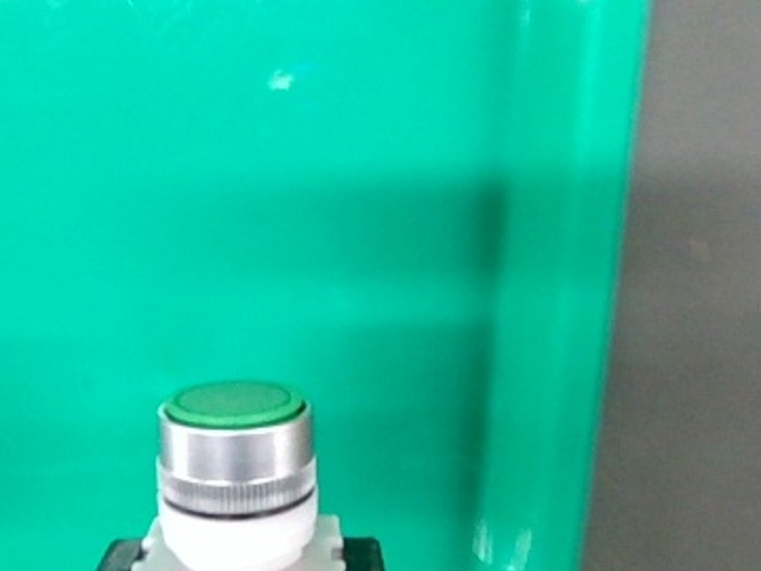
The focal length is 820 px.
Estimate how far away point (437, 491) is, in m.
0.28
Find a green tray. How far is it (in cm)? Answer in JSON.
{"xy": [64, 112], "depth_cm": 24.3}
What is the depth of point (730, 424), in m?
0.27
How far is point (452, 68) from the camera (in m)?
0.24
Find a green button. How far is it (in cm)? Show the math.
Location: (237, 403)
Endpoints: (165, 405), (304, 405)
Size in the image = 304 - 165 = 139 px
Actual size: about 2.5 cm
Distance = focal length * actual size / size in the image = 820 * 2.5 / 139 = 14.7 cm
